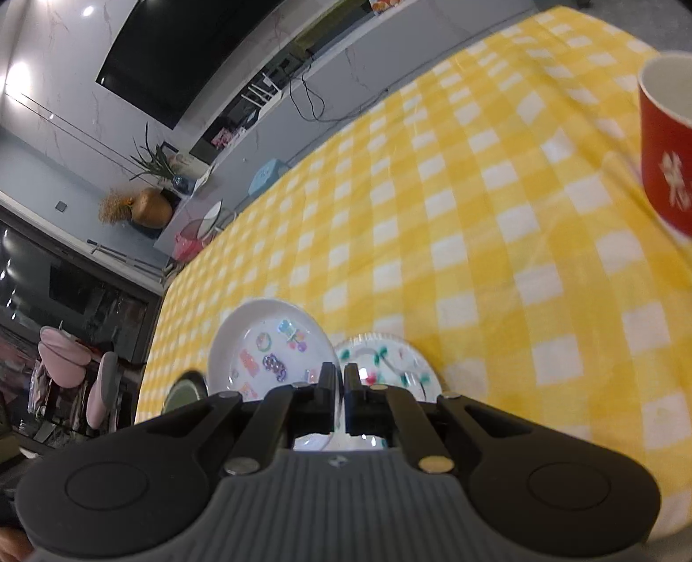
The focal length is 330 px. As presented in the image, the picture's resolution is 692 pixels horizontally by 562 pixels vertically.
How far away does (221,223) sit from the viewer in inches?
72.74

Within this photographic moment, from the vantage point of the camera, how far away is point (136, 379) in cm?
178.0

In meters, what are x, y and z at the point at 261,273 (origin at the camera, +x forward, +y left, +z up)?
(0.492, 0.128, 0.011)

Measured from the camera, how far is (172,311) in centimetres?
77.8

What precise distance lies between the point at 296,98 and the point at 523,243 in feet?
5.443

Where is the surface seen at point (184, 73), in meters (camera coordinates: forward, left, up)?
(1.477, 0.925, 1.218)

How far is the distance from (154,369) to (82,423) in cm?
167.8

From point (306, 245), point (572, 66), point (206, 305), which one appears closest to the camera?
point (572, 66)

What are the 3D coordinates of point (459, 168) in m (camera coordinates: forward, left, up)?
(0.303, -0.113, 0.112)

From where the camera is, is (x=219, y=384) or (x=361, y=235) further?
(x=361, y=235)

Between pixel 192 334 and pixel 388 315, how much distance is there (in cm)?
46.8

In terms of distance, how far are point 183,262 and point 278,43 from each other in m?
1.664

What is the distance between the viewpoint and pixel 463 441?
6.7 cm

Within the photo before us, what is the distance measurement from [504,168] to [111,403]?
6.579 feet

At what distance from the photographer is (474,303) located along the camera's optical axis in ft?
0.763

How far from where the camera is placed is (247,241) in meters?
0.595

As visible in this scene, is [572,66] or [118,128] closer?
[572,66]

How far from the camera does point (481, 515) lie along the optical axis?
0.133 ft

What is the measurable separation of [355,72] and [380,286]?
1.524 meters

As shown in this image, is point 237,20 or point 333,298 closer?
point 333,298

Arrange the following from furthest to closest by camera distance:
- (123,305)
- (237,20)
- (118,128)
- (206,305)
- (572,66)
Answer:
(123,305) > (118,128) > (237,20) > (206,305) > (572,66)

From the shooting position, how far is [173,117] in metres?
1.726

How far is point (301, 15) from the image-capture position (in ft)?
4.383
